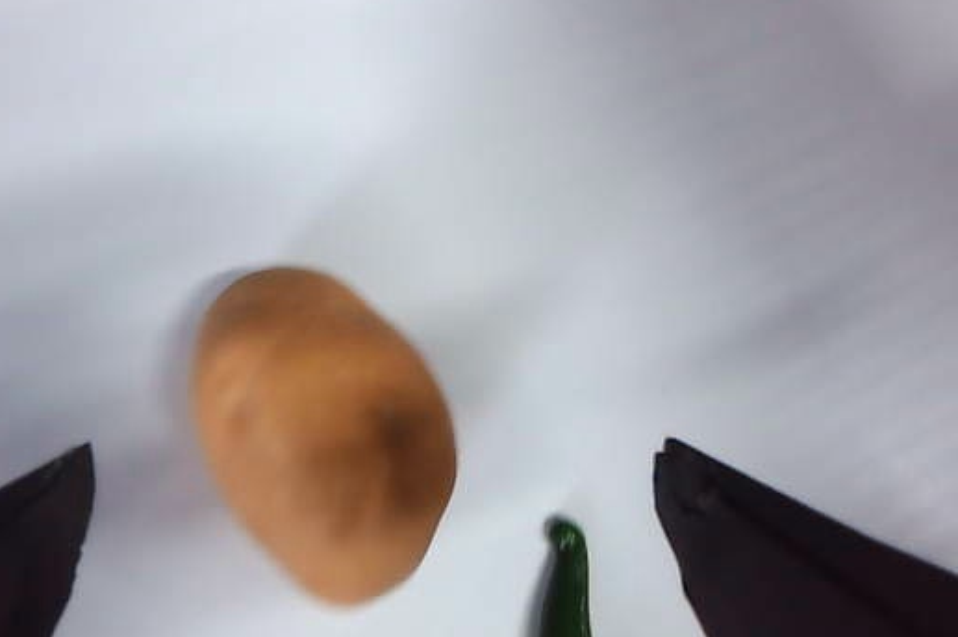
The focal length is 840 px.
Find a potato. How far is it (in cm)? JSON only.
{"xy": [325, 432], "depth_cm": 20.3}
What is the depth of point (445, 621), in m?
0.263
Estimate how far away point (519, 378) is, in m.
0.289
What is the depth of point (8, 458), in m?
0.251
